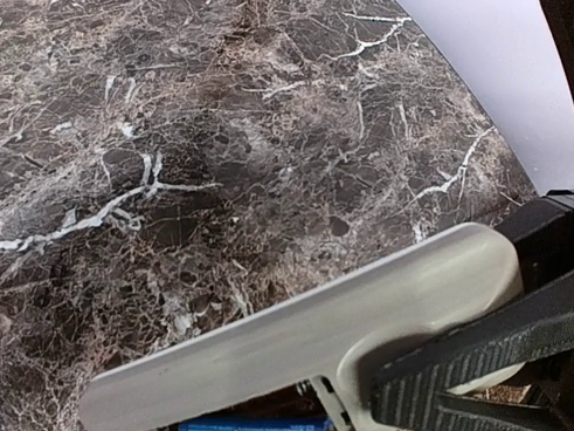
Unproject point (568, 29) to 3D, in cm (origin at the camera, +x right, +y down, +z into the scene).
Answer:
(7.5, -5.1, 8.1)

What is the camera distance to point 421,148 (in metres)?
0.369

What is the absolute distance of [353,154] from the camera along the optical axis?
33.1 cm

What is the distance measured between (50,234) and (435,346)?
0.224 metres

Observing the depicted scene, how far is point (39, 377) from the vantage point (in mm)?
185

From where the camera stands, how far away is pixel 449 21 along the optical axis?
1.603ft

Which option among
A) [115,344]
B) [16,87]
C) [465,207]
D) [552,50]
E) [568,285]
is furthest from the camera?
[552,50]

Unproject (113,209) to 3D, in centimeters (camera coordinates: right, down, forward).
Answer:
(-11.0, -0.5, 23.9)

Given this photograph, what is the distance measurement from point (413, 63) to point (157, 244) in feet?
1.127

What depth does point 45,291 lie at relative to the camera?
20.5 centimetres

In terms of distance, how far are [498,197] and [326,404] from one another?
37.9 centimetres

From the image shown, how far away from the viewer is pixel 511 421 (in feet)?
0.270

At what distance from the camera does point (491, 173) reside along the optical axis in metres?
0.403

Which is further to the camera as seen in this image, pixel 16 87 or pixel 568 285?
pixel 16 87

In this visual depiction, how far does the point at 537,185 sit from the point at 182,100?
1.512ft

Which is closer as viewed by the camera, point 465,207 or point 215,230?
point 215,230

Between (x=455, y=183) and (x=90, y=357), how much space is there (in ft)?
1.132

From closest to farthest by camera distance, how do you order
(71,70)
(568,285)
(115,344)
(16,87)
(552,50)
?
(568,285) → (115,344) → (16,87) → (71,70) → (552,50)

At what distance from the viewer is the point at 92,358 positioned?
20.2cm

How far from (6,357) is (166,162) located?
0.163m

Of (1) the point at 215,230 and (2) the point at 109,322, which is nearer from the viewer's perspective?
(2) the point at 109,322

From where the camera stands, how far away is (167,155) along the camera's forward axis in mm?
267

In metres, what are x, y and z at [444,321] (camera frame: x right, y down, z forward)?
(0.036, 0.024, 0.085)
